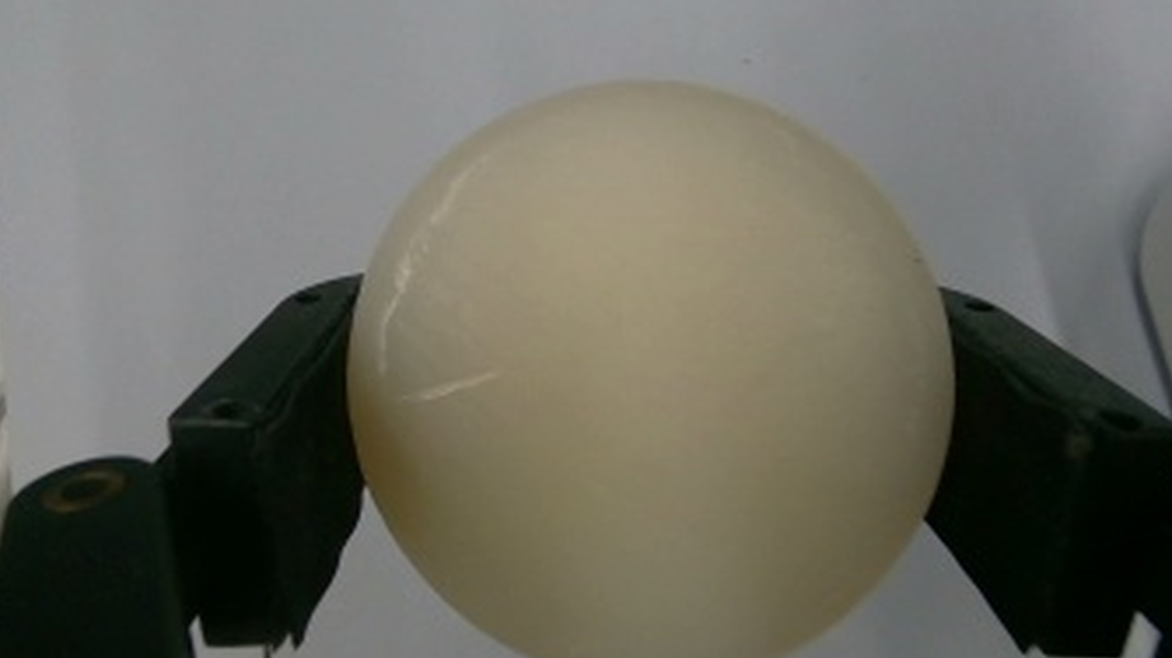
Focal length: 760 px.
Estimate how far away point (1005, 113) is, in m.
0.156
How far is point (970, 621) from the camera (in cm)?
14.5
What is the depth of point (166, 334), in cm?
16.7
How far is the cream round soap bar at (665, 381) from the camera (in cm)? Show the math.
Physical size ~ 5.9 cm
Opposite edges: (351, 381), (949, 381)
Size in the image = 949 - 351 = 598 px
Distance = focal length * physical size / size in the image = 760 * 5.9 / 598 = 7.5 cm
